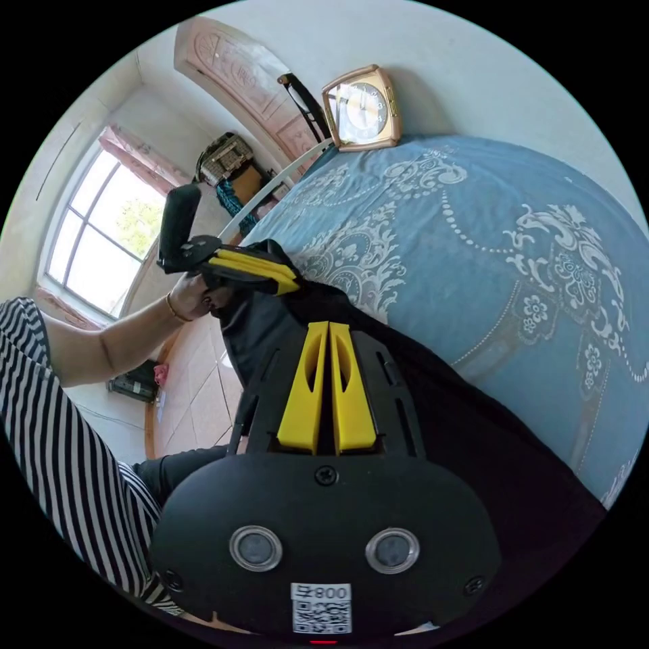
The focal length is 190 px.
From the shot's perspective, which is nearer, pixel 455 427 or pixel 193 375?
pixel 455 427

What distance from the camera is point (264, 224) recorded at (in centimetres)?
70.1

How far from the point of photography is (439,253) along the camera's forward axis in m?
0.25

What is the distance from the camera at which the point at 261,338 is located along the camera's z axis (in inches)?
14.43

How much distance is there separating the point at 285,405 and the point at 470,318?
23.7cm

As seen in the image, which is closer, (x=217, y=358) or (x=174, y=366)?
(x=217, y=358)

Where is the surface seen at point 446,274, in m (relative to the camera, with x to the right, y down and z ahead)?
(0.171, -0.080, 0.237)

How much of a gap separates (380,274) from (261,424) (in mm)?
289

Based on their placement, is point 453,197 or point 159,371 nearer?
point 453,197

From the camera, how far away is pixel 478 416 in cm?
14.6

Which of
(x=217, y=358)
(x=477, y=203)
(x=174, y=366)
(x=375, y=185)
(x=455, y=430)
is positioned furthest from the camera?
(x=174, y=366)

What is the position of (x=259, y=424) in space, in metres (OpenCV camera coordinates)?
(-0.025, 0.034, 0.062)

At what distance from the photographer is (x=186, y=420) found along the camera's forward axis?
1523 mm

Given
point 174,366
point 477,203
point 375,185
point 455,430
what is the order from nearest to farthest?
point 455,430, point 477,203, point 375,185, point 174,366

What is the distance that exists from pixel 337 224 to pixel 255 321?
11.86 inches

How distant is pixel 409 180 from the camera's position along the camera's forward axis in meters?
0.36

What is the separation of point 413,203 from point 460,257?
184mm

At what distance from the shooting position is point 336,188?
52.0cm

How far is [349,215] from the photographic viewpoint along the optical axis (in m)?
0.41

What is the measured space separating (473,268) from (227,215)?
3.13 meters

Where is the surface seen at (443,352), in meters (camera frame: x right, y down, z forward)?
(0.139, 0.027, 0.203)

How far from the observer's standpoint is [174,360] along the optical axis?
2.42 meters

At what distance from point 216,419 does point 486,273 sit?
169.8 centimetres
